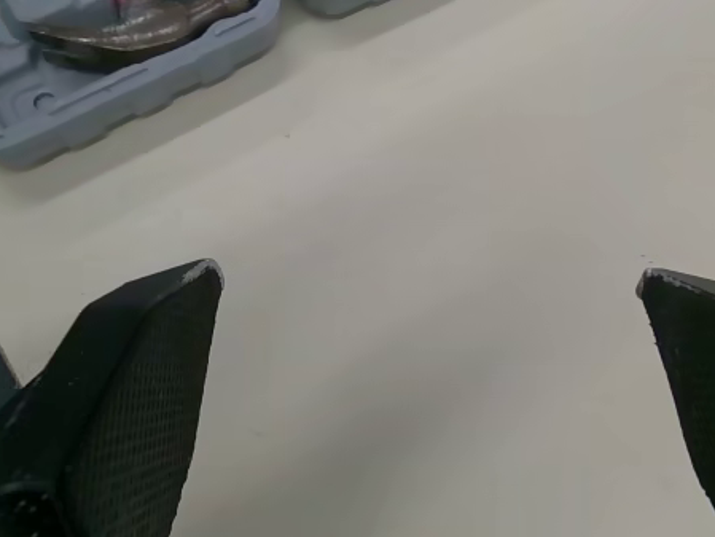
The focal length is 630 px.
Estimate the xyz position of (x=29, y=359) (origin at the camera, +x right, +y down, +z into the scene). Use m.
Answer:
(-0.103, 0.028, 0.201)

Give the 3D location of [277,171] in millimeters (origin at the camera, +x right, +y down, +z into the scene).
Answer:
(-28, -35, 222)

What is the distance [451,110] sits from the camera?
9.07 inches

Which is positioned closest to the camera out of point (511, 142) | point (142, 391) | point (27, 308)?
point (142, 391)

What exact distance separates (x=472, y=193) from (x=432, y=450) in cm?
8.9

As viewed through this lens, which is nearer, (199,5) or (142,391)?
(142,391)

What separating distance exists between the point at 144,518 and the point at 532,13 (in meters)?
0.23

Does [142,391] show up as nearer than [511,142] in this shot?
Yes

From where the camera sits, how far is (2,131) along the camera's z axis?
0.650ft

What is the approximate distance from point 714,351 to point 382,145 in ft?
0.53

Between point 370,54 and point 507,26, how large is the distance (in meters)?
0.06

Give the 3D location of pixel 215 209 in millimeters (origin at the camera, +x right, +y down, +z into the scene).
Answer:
(-49, -20, 217)

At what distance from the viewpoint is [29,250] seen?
0.689 feet

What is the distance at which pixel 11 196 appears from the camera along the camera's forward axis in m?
0.21

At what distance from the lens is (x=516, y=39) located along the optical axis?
0.786 feet

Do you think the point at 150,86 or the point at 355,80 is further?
the point at 355,80

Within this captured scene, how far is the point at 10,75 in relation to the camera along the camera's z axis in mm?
219

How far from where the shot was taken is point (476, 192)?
0.730ft

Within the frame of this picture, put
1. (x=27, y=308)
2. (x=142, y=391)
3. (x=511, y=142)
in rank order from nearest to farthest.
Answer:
(x=142, y=391) < (x=27, y=308) < (x=511, y=142)

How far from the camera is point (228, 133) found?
0.23 m

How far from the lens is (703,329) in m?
0.08

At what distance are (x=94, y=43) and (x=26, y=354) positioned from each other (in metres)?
0.10

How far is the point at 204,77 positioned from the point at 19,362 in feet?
0.37
